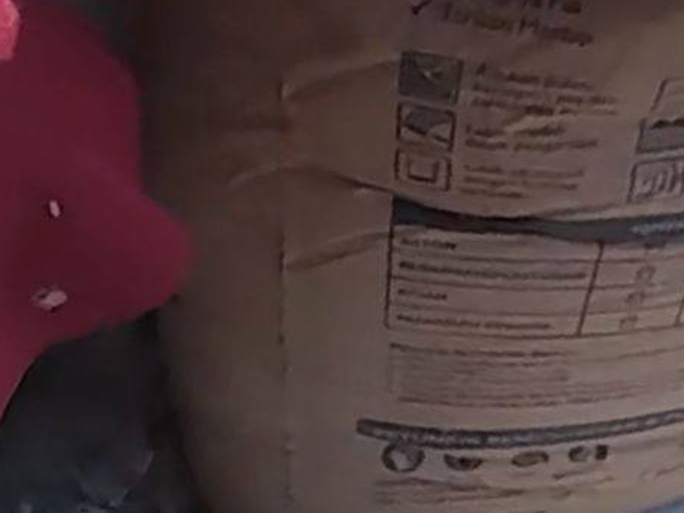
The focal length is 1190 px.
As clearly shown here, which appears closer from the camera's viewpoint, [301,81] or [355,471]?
[301,81]

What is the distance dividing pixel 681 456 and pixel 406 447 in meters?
0.134

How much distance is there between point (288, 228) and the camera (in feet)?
1.448

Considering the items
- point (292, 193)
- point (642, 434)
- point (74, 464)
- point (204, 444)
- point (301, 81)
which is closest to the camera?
point (301, 81)

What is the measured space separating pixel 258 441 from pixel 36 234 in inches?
10.81

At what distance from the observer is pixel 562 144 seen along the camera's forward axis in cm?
37.6

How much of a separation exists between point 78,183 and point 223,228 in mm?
151

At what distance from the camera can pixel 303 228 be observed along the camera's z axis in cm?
43.8

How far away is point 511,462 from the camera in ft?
1.771

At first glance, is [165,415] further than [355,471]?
Yes

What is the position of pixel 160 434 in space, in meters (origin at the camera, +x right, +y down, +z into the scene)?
(-0.103, 0.101, 0.671)

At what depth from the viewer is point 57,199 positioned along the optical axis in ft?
1.011

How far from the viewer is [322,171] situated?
0.415m

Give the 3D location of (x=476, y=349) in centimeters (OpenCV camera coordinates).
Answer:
(5.2, 3.6, 46.9)

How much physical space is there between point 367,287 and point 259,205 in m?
0.052

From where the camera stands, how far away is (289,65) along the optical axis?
15.25 inches

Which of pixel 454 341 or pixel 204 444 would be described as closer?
pixel 454 341

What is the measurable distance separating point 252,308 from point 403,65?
0.153 metres

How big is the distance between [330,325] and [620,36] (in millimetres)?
183

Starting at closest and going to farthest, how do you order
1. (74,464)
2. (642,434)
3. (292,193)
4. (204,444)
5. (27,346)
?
(27,346) → (292,193) → (642,434) → (204,444) → (74,464)

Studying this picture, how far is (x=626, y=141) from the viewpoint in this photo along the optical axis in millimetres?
375

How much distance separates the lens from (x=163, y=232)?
0.338 metres

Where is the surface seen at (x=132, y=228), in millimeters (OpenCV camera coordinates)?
(-59, -8, 332)
